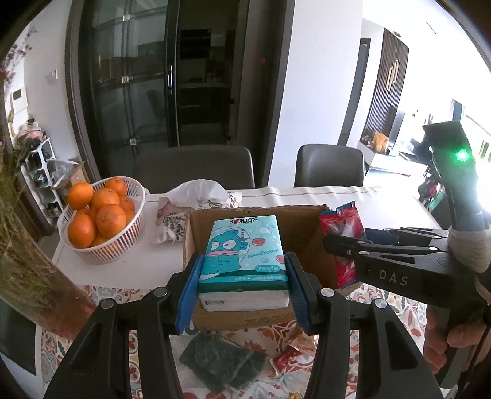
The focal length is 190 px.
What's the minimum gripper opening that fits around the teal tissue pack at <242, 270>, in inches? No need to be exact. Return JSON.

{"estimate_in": 2}

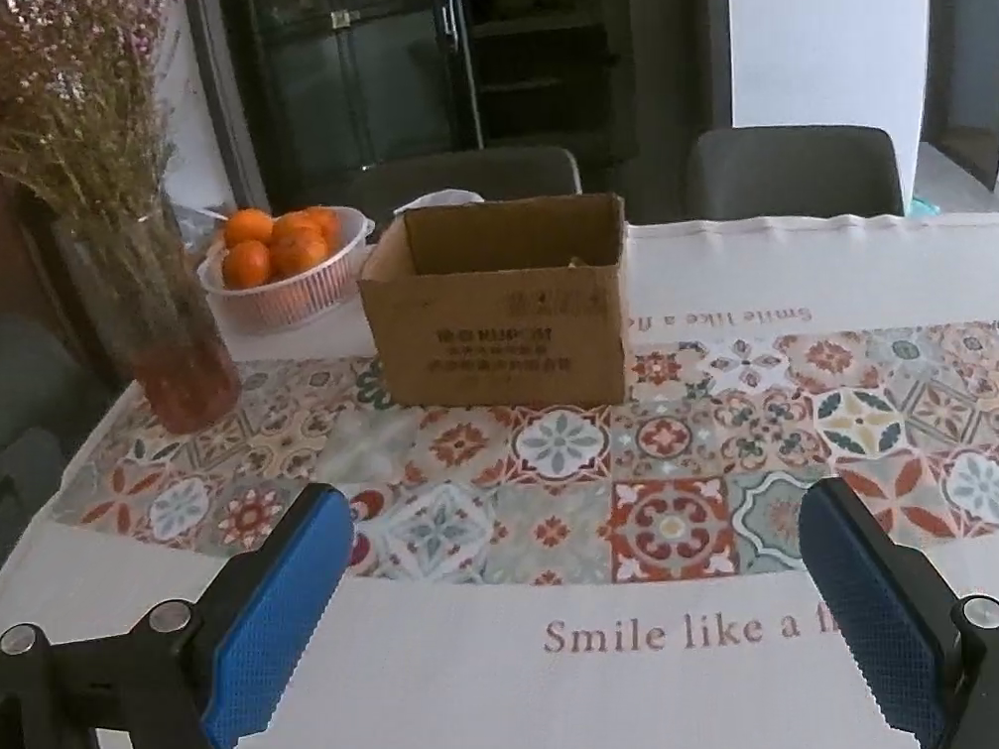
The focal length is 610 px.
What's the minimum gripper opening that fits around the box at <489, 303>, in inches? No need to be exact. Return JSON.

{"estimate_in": 9}

